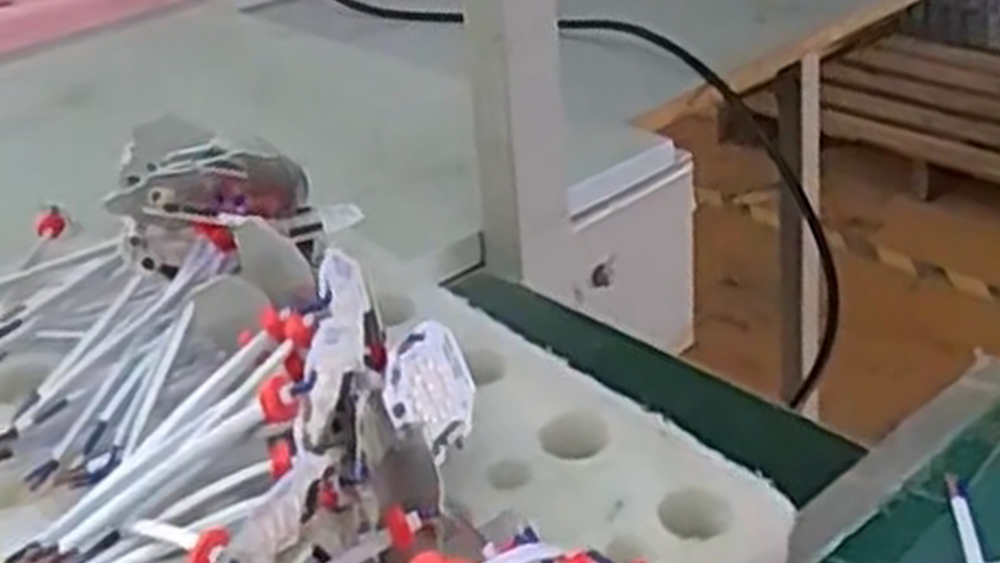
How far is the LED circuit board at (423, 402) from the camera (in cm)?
48.9
